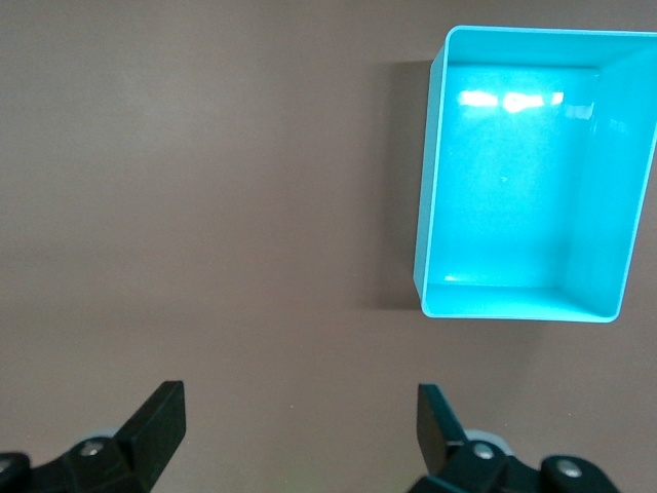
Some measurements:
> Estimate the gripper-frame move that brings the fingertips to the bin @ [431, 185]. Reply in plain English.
The end effector reaches the bin with its fingertips after moving 129 mm right, 97 mm up and 305 mm forward.
